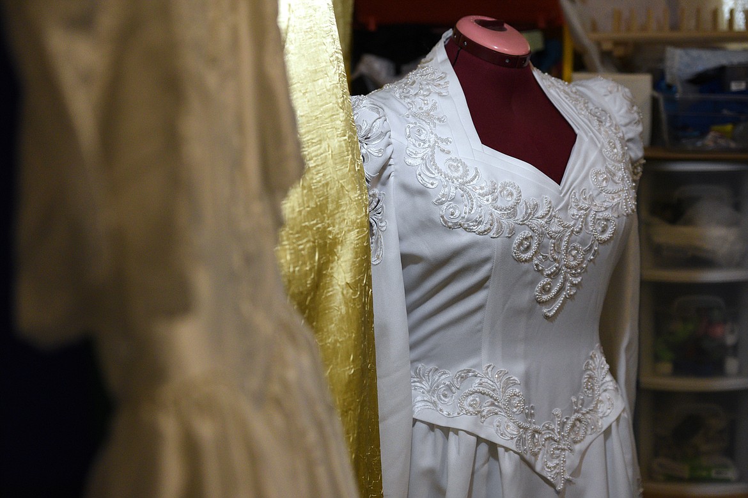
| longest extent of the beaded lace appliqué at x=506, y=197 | 0.38 meters |
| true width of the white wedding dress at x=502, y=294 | 0.37 meters |
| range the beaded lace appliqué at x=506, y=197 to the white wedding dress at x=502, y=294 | 0.13 meters |
